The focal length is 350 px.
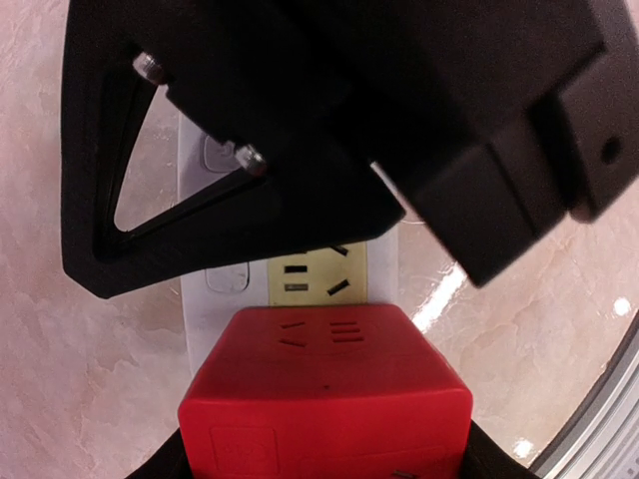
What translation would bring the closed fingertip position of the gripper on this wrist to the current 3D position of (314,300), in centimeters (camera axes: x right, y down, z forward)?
(-0.3, -3.0, 2.4)

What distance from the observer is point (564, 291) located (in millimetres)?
156

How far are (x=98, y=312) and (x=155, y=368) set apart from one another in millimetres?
39

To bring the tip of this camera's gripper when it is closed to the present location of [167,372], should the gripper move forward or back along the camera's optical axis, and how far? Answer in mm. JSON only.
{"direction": "forward", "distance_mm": 55}

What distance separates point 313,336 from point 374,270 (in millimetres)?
37

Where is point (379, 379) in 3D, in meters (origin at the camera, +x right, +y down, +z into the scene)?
(0.012, 0.028, 0.067)

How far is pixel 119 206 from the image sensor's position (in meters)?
0.145

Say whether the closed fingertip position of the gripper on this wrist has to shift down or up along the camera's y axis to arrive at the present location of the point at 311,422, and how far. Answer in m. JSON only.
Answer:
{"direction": "up", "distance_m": 0.017}

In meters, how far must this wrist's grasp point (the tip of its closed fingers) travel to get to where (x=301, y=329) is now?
0.027

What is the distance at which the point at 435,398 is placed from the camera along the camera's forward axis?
6.0cm

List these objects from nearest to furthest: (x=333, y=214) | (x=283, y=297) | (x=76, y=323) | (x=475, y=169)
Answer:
(x=475, y=169), (x=333, y=214), (x=283, y=297), (x=76, y=323)

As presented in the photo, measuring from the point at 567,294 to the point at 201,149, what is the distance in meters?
0.189

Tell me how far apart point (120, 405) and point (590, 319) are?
0.861ft

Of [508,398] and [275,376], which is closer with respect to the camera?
[275,376]

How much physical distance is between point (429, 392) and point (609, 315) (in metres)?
0.183

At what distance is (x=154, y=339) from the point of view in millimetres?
148

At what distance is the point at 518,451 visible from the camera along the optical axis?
0.160 m

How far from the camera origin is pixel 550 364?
158mm

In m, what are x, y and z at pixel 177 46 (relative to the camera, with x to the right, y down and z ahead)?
(-0.019, -0.025, 0.038)

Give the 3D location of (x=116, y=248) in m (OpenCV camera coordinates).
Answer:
(-0.048, 0.002, 0.074)

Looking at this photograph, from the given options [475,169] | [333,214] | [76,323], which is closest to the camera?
[475,169]

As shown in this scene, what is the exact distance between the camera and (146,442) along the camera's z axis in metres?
0.150

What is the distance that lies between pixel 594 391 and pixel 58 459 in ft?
1.123

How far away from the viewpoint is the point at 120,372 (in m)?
0.148

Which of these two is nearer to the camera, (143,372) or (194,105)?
(194,105)

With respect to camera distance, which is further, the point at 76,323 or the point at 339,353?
the point at 76,323

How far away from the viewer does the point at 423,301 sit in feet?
0.500
